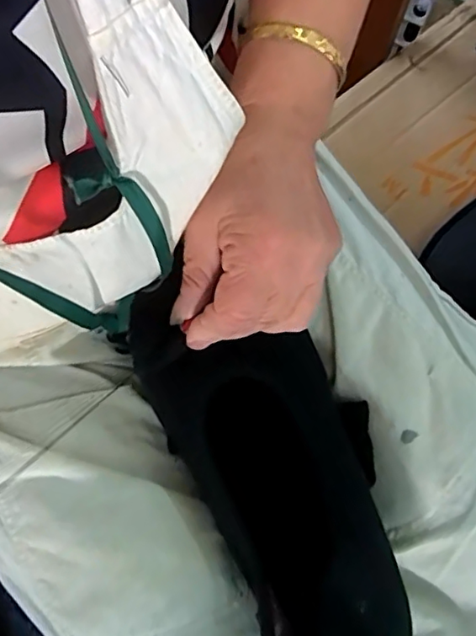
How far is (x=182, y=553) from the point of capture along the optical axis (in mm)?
319

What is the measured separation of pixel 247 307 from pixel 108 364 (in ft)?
0.457

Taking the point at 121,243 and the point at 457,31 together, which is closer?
the point at 121,243

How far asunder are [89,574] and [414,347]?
22.7 centimetres

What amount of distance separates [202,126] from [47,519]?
23.1 cm

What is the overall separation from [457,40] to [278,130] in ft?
1.474

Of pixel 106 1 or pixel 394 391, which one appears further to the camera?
pixel 394 391

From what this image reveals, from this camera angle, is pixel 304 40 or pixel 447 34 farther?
pixel 447 34

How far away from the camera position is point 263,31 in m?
0.289

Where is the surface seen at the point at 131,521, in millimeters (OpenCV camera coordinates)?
(-60, 113, 323)

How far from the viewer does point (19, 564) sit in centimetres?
33.6

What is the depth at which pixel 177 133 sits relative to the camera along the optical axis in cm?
23.3

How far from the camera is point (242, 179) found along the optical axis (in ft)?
0.891

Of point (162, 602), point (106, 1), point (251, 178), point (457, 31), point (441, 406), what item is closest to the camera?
point (106, 1)

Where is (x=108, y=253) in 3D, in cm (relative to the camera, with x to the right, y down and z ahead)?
(-6.4, -3.2, 27.9)

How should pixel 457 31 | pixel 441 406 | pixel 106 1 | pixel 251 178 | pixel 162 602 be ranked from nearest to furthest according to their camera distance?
1. pixel 106 1
2. pixel 251 178
3. pixel 162 602
4. pixel 441 406
5. pixel 457 31

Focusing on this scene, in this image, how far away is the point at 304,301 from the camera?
0.969 feet

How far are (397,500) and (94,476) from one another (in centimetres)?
17.6

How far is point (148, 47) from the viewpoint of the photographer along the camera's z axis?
0.194 m

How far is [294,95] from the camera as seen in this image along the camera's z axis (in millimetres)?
280

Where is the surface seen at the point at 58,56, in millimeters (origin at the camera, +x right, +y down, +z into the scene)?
(-63, -92, 195)

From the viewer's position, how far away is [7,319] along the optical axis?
11.97 inches

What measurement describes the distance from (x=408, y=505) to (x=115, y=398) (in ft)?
0.606
